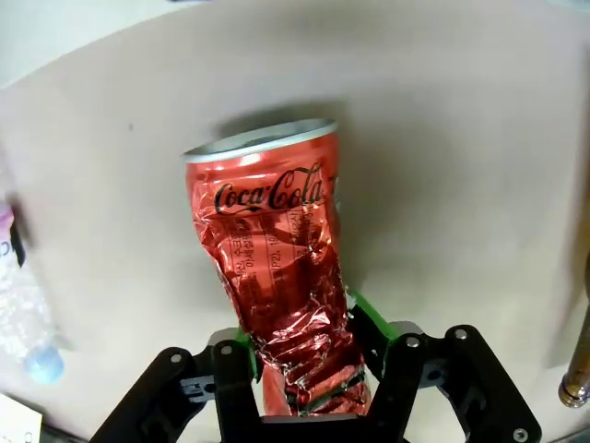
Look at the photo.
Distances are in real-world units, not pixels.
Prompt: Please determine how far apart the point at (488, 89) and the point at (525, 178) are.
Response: 4.3 cm

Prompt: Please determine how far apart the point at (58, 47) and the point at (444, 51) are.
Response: 18.0 cm

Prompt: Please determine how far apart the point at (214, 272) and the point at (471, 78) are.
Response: 14.5 cm

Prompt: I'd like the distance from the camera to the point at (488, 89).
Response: 11.2 cm

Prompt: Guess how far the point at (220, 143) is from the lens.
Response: 10.5 cm

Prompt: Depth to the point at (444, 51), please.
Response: 10.9 cm

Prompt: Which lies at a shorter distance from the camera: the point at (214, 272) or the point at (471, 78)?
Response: The point at (471, 78)

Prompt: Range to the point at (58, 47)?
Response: 12.2 cm

